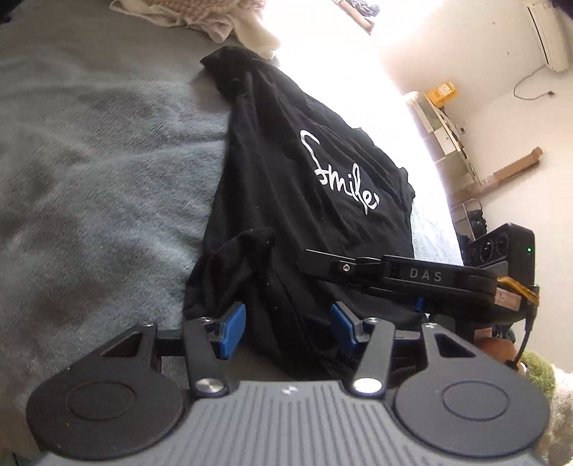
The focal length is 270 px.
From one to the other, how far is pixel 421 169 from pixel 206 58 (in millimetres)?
838

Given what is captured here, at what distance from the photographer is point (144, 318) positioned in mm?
156

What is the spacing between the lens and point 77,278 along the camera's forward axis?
0.434 feet

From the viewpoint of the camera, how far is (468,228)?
1582 millimetres

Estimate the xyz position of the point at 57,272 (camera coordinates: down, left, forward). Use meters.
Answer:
(0.016, 0.147, 0.123)

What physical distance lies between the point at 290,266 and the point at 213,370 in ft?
0.586

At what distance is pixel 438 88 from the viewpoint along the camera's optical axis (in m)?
1.707

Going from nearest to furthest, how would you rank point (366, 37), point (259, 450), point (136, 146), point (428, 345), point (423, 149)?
point (259, 450) → point (428, 345) → point (136, 146) → point (423, 149) → point (366, 37)

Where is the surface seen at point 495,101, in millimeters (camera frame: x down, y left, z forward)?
(-1339, -1920, 1644)

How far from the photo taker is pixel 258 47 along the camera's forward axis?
1.275 feet

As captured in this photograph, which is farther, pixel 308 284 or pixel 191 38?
pixel 191 38

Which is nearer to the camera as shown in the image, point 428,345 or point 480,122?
point 428,345

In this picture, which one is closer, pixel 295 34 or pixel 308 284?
pixel 308 284

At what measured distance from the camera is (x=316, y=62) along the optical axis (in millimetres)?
586

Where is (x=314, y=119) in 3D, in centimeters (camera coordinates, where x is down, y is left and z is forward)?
(-20.4, -4.3, 39.7)

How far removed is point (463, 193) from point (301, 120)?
1906mm

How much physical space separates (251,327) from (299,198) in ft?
0.500

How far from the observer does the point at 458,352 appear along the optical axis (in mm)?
70

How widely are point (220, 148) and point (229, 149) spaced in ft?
0.035

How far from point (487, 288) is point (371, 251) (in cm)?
24.1

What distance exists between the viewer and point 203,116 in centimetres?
26.1

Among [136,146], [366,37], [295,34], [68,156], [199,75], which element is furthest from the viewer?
[366,37]

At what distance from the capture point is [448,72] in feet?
5.259
